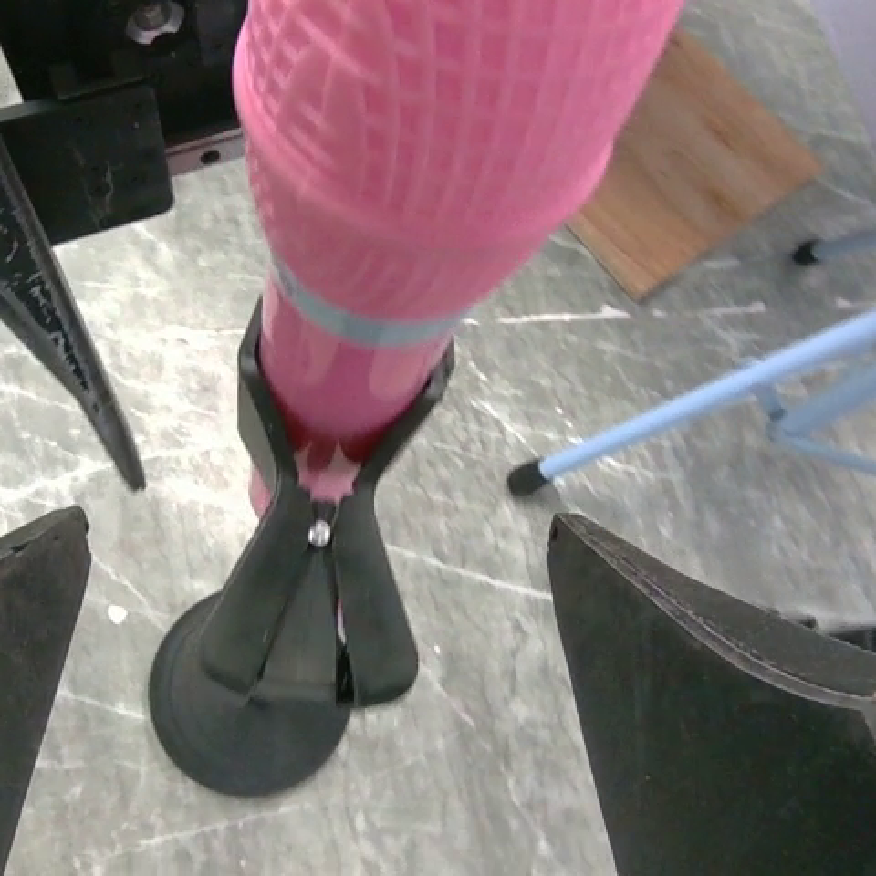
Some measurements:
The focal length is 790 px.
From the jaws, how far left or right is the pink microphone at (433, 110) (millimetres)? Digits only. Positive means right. 15
